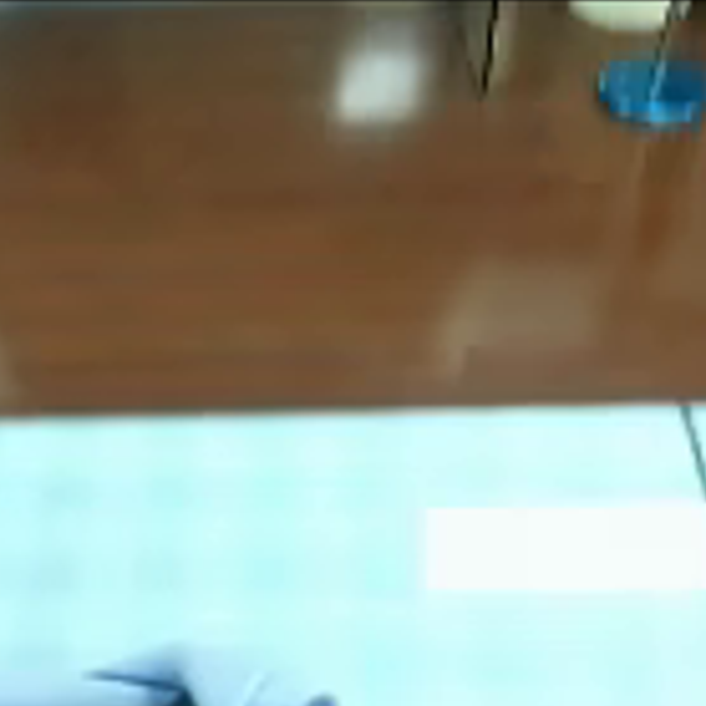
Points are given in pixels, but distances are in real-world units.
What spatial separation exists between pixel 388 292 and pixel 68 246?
0.978 ft

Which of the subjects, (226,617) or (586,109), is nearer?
(226,617)

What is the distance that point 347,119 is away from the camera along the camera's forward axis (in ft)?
4.014

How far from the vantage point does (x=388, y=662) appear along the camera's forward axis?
0.771 metres

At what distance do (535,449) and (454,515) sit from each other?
0.093 meters

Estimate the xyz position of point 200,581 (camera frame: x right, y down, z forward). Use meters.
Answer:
(-0.107, 0.162, 0.812)

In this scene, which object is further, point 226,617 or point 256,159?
point 256,159

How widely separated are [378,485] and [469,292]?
0.233 meters

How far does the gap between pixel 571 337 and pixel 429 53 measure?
1.476 ft

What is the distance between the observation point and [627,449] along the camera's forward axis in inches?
35.99

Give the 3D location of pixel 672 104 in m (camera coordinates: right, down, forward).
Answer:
(0.312, -0.242, 1.242)

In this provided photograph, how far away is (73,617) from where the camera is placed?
0.786m

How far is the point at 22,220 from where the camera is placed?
1099 millimetres

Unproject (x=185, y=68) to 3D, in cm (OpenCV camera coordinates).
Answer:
(-18.2, -30.6, 128.8)

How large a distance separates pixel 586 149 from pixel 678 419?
1.158 feet

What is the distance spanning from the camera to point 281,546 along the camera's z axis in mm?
838

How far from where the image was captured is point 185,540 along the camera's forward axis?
0.838m

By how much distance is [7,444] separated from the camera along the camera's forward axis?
89.8 cm

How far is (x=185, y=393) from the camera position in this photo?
94.4 centimetres

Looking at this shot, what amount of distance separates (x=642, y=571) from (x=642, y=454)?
11.0 cm

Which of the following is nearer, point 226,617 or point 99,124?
point 226,617
